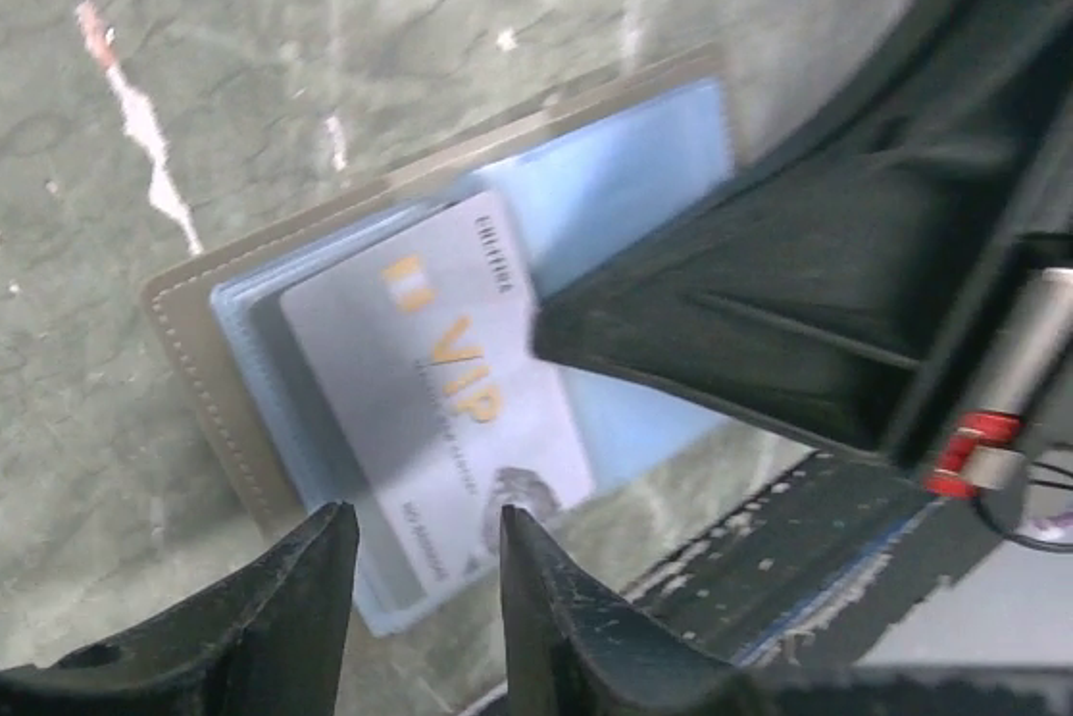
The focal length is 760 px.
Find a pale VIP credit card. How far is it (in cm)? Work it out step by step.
Position in the image: (412, 330)
Opposite edges: (350, 445), (530, 357)
Apparent size = √((530 - 350)² + (445 - 357)²) = 200 px
True size ≈ 4.9 cm
Distance = focal length · true size / apparent size = 760 · 4.9 / 200 = 18.6 cm
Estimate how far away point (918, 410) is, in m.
0.15
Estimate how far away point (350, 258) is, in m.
0.16
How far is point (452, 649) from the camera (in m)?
0.21
